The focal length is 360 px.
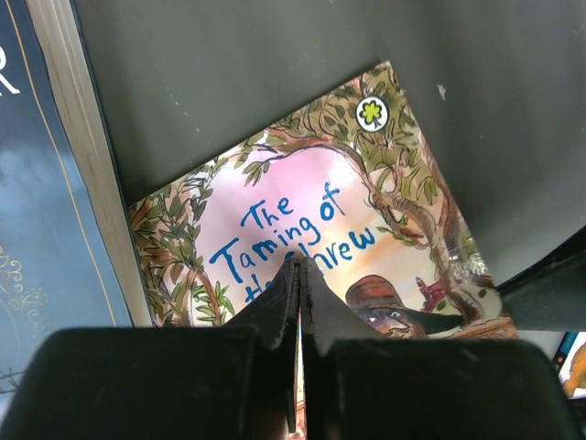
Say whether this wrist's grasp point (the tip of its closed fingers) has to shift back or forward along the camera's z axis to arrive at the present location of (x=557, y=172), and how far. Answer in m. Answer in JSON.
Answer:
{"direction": "forward", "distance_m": 0.020}

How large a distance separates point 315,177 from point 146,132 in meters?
0.065

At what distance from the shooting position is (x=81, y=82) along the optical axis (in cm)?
11.3

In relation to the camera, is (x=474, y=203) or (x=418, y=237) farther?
(x=474, y=203)

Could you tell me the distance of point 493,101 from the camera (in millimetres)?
152

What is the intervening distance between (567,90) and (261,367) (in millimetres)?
186

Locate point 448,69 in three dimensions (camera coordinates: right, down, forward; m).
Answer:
(0.061, -0.062, 0.145)

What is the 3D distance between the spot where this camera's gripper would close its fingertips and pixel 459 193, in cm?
8.0

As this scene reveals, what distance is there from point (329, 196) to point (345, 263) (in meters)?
0.029

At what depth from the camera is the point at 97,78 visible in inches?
4.78

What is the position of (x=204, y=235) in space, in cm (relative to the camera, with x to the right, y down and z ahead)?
(-3.7, 0.6, 14.1)

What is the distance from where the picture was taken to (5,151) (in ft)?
0.332

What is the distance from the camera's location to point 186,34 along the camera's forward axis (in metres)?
0.123

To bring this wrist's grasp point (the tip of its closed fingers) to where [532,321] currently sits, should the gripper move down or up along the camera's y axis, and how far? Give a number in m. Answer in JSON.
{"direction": "down", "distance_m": 0.023}

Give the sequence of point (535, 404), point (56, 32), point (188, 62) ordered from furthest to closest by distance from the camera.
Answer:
point (188, 62) > point (56, 32) > point (535, 404)

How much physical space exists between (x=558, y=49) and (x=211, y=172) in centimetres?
15.6

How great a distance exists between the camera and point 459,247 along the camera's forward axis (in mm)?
142

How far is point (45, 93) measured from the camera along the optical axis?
0.097 m

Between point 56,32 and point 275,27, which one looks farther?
point 275,27

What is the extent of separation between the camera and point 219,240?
0.142m

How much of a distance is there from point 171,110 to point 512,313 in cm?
15.7

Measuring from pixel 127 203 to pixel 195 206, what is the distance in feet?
0.083

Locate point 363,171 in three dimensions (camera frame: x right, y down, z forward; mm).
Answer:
(26, -19, 141)

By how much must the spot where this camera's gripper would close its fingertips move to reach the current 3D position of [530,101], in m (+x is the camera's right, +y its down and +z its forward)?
(0.102, -0.072, 0.007)

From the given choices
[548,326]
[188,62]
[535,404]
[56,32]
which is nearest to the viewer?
[535,404]

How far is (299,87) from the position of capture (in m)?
0.135

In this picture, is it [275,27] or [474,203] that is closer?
[275,27]
